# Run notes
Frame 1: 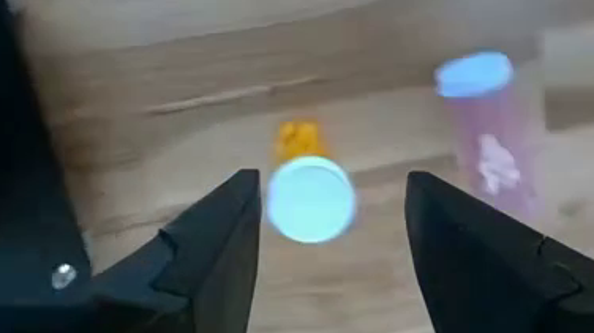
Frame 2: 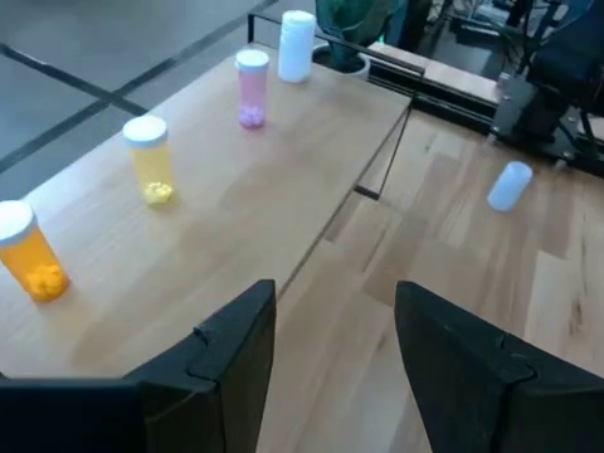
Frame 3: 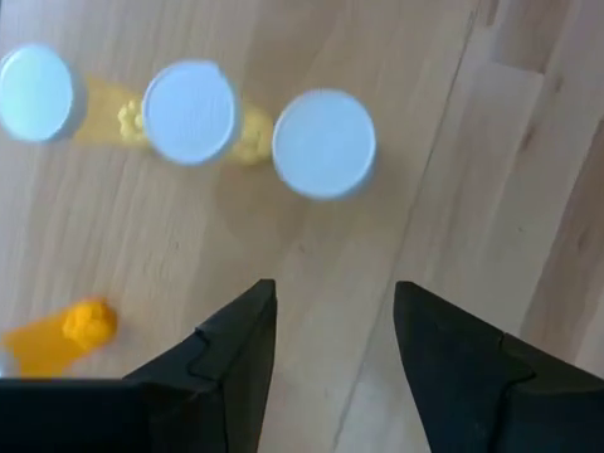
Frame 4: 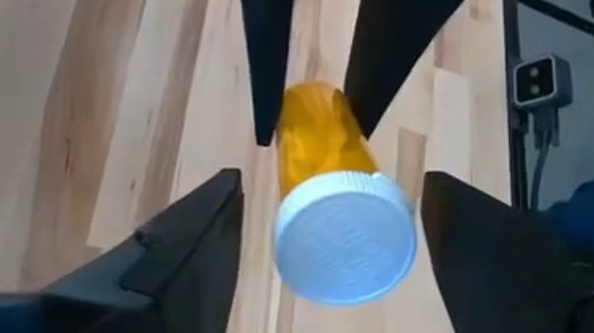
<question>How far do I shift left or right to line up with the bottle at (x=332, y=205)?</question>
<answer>0.3 cm to the left.</answer>
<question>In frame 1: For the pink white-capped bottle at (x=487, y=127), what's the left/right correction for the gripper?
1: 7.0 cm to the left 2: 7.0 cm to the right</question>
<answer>2</answer>
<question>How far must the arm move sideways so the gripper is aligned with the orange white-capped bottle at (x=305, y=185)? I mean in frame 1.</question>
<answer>0.7 cm to the left.</answer>
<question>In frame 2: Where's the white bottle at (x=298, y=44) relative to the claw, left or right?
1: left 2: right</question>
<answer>1</answer>
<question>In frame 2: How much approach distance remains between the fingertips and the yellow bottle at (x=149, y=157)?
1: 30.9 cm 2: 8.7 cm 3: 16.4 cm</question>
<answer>3</answer>
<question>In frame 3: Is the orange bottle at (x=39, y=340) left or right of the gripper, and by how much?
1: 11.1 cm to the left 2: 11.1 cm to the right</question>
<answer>1</answer>
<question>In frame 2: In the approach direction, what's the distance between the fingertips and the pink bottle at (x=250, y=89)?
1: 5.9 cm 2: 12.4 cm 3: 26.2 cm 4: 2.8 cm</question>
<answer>3</answer>
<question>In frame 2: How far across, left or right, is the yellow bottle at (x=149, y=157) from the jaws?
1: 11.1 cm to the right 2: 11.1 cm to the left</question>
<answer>2</answer>
